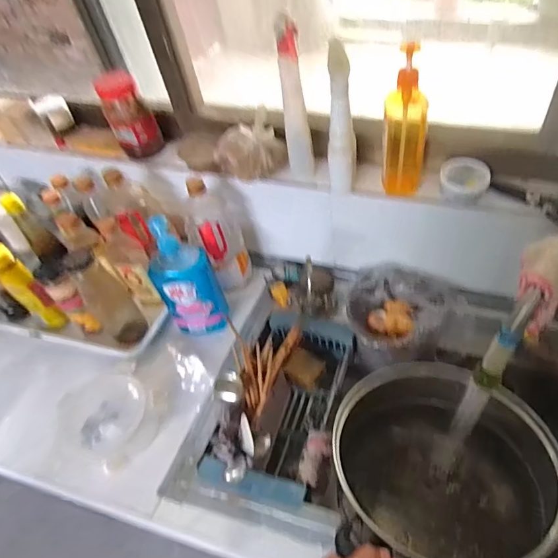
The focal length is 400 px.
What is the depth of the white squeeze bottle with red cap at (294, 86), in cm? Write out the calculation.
Opposite edges: (282, 12), (303, 180)
Real size ≈ 30.4 cm
Apparent size = √((303 - 282)² + (180 - 12)²) = 169 px
Distance = focal length × real size / apparent size = 400 × 30.4 / 169 = 72.0 cm
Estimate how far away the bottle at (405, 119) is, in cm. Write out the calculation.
Opposite edges: (408, 41), (402, 197)
Real size ≈ 27.7 cm
Apparent size = √((408 - 402)² + (197 - 41)²) = 156 px
Distance = focal length × real size / apparent size = 400 × 27.7 / 156 = 71.0 cm
